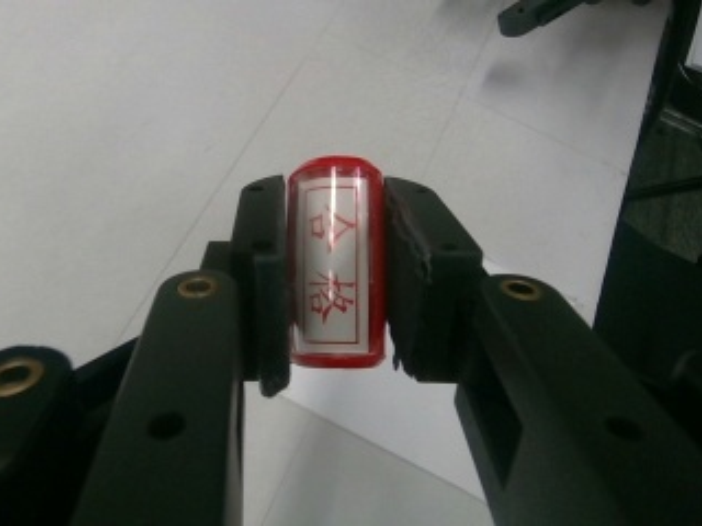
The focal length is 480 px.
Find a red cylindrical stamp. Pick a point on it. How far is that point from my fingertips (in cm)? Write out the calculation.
Where the fingertips would meet: pixel (321, 242), depth ≈ 10.8 cm
Red cylindrical stamp: pixel (334, 185), depth ≈ 10.0 cm
Forward = object depth − fingertip depth = 10.0 − 10.8 = -0.8 cm
Right of the fingertips ≈ 0.2 cm
Down from the fingertips ≈ -1.2 cm
Total distance = √(forward² + right² + down²) = √((-0.8)² + 0.2² + (-1.2)²) = 1.5 cm
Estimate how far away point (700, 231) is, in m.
1.063
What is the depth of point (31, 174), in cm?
23.5
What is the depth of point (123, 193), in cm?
23.6
